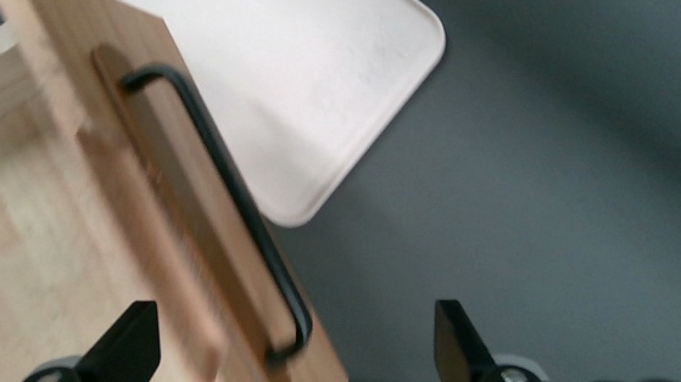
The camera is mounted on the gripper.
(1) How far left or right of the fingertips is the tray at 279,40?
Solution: left: 3.5 centimeters
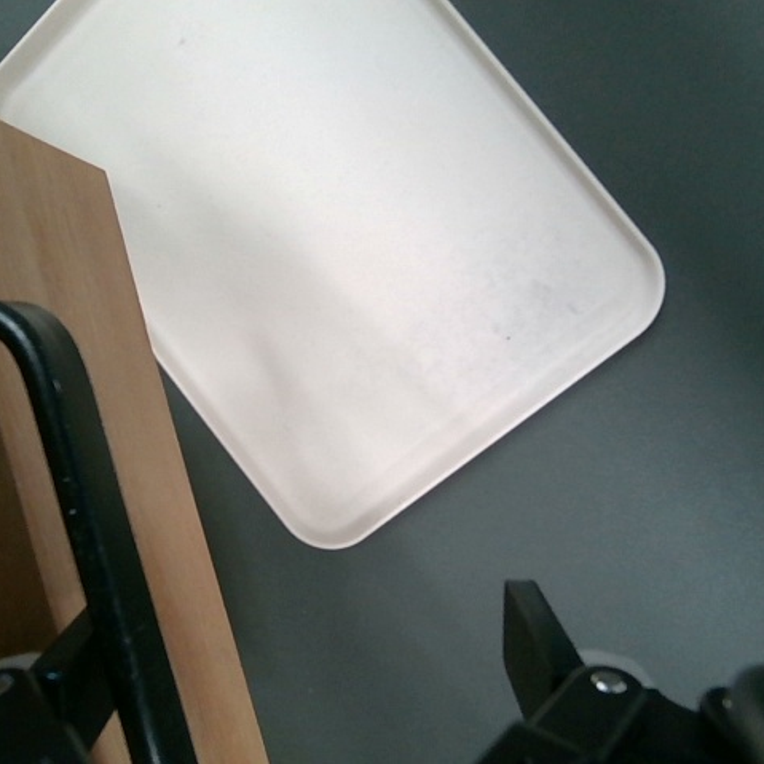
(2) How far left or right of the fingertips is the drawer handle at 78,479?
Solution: left: 4.2 centimeters
